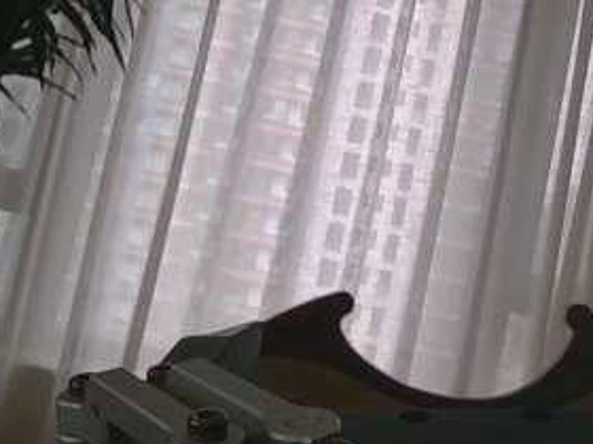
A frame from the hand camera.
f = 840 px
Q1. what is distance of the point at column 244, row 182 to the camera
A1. 2.47 m

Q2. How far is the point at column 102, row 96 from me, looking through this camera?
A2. 2.50 m

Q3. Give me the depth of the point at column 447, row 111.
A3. 2.46 m

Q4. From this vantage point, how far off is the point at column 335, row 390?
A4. 1.84 m

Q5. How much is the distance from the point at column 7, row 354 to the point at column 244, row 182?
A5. 0.81 m

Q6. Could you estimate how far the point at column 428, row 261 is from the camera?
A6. 2.45 m

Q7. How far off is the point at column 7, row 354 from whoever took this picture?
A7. 2.51 m

